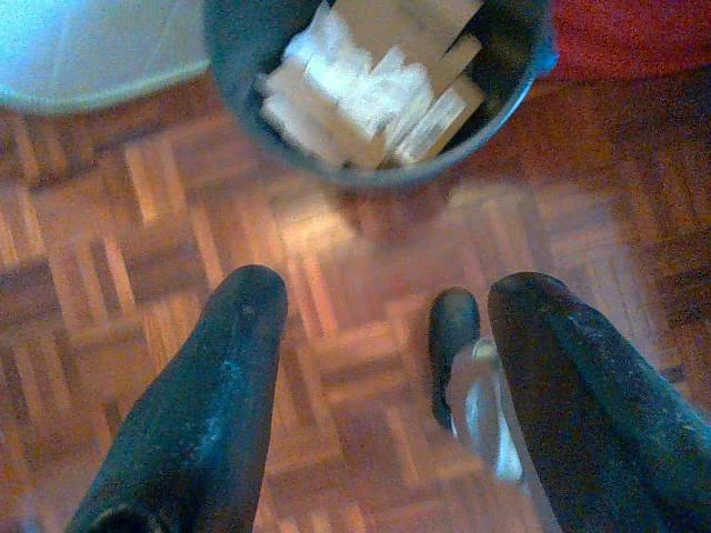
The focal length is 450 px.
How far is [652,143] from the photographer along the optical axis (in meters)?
0.638

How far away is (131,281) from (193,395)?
682mm

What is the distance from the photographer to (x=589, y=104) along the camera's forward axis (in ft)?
2.113

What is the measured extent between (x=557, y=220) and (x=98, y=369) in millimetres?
706

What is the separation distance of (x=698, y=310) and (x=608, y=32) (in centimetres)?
39.9

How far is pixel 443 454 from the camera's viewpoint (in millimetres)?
632

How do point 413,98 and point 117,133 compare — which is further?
point 117,133

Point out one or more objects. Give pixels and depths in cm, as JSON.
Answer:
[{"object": "bin", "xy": [378, 78], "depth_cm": 51.2}]

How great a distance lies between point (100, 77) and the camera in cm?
63.0

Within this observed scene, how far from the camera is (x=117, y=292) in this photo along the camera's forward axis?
0.666 meters

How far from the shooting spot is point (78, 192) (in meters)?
0.677

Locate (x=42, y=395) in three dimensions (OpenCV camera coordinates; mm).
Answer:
(-468, 189, 665)

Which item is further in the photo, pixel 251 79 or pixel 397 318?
pixel 397 318

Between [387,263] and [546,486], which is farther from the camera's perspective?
[387,263]

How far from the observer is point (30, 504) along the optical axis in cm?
66.2

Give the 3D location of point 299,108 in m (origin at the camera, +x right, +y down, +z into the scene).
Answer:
(-0.062, -0.173, 0.481)

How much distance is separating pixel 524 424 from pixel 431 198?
581mm

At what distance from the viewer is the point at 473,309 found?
61.4 centimetres
